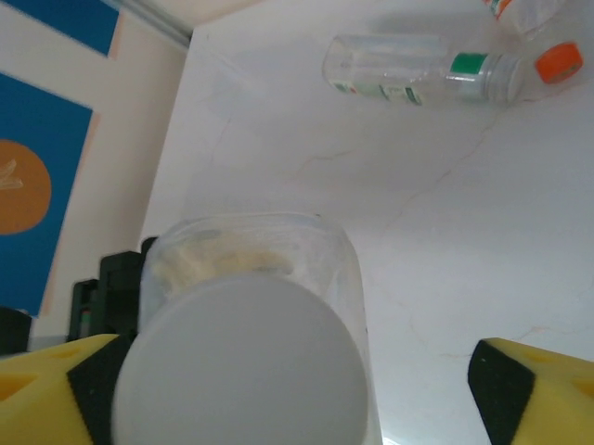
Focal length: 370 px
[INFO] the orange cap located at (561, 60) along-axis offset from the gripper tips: 0.262 m
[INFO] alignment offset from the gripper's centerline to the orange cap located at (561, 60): Right: 0.218 m, up: 0.058 m
